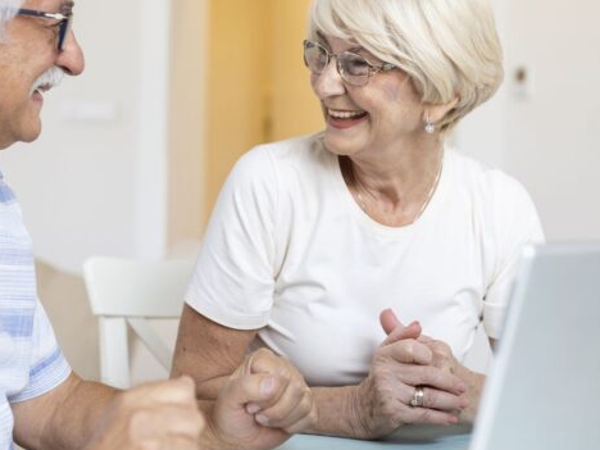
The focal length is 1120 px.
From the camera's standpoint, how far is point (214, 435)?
3.84ft

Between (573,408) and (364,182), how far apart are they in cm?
93

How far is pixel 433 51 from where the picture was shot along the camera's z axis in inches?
60.8

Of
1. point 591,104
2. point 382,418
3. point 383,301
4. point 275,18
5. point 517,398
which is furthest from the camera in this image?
point 275,18

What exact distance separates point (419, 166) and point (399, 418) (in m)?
0.46

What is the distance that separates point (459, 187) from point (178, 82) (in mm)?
3086

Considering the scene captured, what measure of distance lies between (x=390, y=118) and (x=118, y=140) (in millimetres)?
2952

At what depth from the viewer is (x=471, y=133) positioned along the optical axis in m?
4.17

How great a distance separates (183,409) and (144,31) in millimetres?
3612

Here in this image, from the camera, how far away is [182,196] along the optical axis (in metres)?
4.87

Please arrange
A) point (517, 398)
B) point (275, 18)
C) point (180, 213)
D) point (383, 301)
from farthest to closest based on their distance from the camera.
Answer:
1. point (275, 18)
2. point (180, 213)
3. point (383, 301)
4. point (517, 398)

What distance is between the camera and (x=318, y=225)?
1.57 m

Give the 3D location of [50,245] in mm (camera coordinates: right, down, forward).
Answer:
(-986, 81, 4418)

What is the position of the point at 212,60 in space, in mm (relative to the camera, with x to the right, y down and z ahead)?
(-644, -1204, 8150)

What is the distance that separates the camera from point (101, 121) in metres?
4.37

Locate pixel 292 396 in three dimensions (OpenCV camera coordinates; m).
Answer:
(-0.01, 0.17, 1.15)

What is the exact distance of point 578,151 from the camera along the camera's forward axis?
3829 millimetres

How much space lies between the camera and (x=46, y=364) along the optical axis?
1.26m

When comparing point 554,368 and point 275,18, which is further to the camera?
point 275,18

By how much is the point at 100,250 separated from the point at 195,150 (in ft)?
2.64

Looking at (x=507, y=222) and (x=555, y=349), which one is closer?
(x=555, y=349)

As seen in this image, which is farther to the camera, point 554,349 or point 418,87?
point 418,87

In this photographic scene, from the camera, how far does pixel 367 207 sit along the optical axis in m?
1.62
